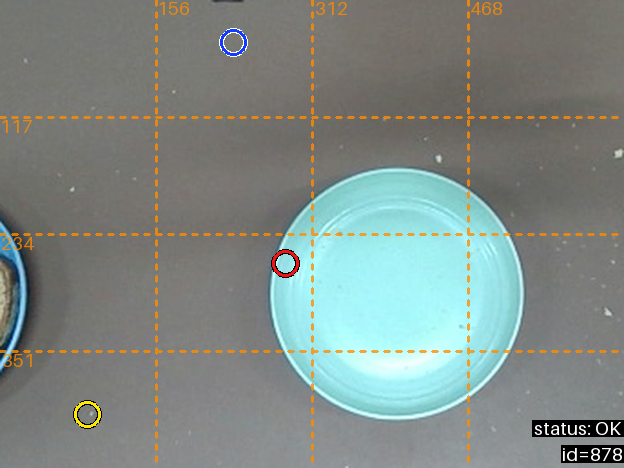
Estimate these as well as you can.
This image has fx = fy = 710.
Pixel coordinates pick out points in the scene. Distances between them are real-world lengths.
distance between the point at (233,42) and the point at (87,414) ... 33 centimeters
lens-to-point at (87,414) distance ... 59 centimeters
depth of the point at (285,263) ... 57 centimeters
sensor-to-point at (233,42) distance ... 63 centimeters
